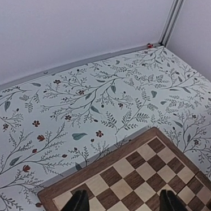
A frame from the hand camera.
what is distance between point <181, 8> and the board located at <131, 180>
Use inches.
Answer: They're about 27.7 in apart.
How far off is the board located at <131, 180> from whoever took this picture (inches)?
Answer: 12.9 in, roughly.
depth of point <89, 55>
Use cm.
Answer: Approximately 62.9 cm.
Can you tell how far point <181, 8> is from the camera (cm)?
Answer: About 69.0 cm.
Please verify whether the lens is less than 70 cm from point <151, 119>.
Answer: yes
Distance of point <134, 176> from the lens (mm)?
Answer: Point <134, 176> sits about 335 mm away.
